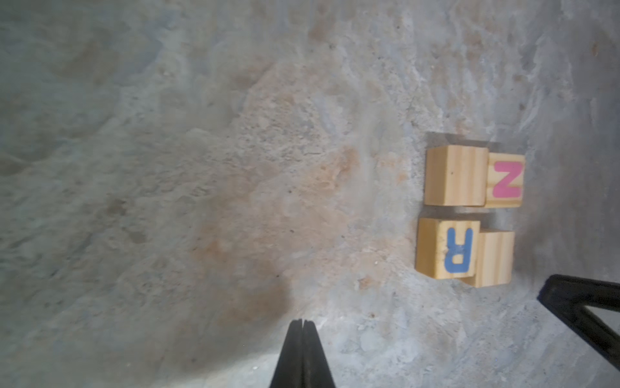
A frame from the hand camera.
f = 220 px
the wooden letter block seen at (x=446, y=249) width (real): 0.034 m
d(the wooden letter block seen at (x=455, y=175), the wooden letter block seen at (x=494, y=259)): 0.057 m
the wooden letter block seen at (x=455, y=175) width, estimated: 0.033 m
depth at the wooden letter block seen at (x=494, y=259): 0.130 m
